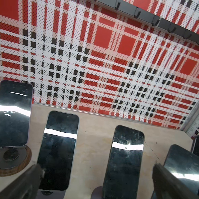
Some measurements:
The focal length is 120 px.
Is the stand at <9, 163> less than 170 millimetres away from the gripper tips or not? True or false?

false

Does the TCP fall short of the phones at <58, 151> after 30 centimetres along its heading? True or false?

false

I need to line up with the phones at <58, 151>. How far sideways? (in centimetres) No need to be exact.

left 8 centimetres

